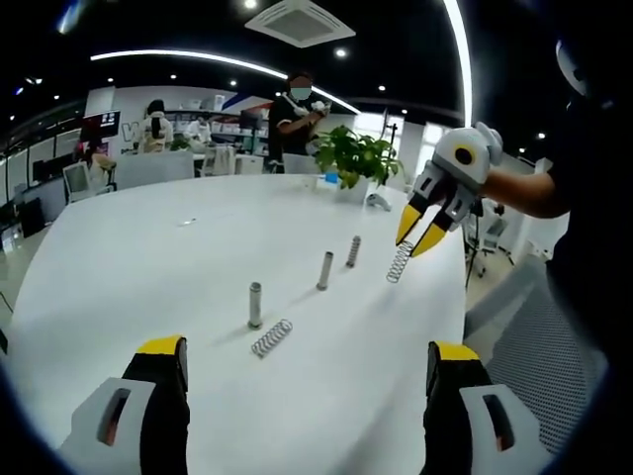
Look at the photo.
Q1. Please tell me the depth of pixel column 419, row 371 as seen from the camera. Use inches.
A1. About 7.1 inches from the camera.

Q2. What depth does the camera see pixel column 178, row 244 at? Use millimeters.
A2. It's 340 millimeters away.

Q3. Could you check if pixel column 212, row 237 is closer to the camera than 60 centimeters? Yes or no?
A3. Yes.

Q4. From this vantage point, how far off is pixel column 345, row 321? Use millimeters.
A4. Roughly 250 millimeters.

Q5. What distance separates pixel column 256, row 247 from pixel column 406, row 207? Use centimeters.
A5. Looks like 27.5 centimeters.

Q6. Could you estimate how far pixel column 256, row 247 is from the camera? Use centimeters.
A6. Looks like 38.6 centimeters.

